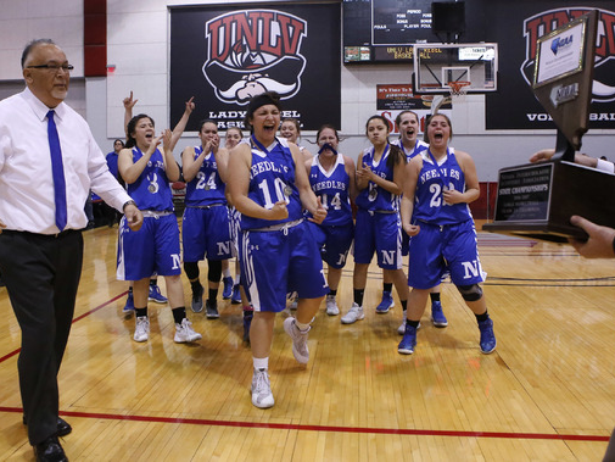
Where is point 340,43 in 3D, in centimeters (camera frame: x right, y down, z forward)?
(93, -527, 1522)

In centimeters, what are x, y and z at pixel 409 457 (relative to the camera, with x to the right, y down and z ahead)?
(51, 114, 271)

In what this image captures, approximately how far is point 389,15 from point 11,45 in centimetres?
1123

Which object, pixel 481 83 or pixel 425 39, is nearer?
pixel 481 83

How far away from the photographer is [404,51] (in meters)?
14.5

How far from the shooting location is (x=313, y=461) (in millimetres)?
2684

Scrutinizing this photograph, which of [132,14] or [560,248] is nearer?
[560,248]

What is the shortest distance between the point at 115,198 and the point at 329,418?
1794 mm

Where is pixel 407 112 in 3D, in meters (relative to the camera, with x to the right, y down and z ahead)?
(1.02, -1.20, 5.51)

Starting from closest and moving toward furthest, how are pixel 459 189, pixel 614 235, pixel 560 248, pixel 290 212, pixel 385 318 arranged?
pixel 614 235, pixel 290 212, pixel 459 189, pixel 385 318, pixel 560 248

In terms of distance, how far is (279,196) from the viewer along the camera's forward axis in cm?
359

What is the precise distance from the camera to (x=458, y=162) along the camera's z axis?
4404 millimetres

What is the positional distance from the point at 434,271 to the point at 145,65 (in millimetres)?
13808

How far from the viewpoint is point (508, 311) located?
223 inches

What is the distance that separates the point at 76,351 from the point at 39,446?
192 centimetres

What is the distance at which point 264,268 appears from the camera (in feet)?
11.4

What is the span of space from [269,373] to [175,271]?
1.28 metres

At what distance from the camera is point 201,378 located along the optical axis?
391 centimetres

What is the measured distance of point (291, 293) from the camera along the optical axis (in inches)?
146

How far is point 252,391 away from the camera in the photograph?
3.50m

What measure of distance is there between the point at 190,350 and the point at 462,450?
2.54m

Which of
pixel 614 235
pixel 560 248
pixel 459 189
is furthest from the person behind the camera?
pixel 560 248
